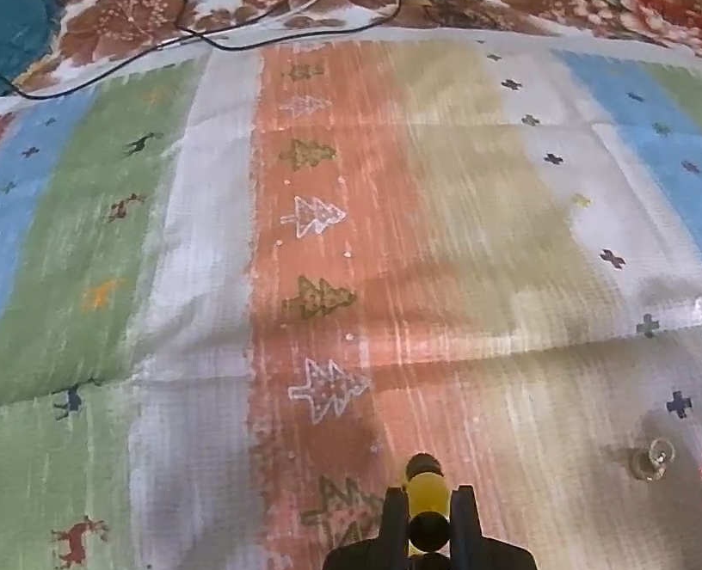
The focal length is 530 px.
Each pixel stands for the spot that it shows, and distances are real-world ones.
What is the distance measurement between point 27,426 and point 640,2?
0.889 m

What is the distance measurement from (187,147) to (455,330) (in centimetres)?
26.6

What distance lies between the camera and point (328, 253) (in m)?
0.331

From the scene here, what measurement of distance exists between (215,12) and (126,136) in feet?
0.893

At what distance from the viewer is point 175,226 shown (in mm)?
352

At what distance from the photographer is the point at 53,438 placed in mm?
250

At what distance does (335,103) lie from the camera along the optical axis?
1.444 feet

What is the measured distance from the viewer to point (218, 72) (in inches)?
19.34

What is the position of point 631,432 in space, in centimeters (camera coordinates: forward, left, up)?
(24.2, -14.7, -7.5)

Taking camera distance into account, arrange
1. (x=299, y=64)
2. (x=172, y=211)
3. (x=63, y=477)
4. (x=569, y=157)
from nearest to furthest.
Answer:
(x=63, y=477)
(x=172, y=211)
(x=569, y=157)
(x=299, y=64)

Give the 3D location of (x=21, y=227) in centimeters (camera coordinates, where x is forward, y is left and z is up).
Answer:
(37.0, 26.8, 5.8)

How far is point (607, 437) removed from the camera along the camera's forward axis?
242 mm

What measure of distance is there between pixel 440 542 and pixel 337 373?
0.165 metres

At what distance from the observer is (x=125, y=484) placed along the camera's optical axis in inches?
9.17

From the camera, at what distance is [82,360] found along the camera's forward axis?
283 mm

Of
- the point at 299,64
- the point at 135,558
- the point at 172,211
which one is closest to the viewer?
the point at 135,558

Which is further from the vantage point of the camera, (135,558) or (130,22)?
(130,22)

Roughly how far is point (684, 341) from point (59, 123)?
0.576 m

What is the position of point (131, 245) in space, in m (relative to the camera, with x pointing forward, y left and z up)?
(0.343, 0.151, 0.032)

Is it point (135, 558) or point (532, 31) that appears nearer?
point (135, 558)

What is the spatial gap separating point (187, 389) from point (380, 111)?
0.281m

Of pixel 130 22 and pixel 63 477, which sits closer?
pixel 63 477

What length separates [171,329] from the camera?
29.4 centimetres
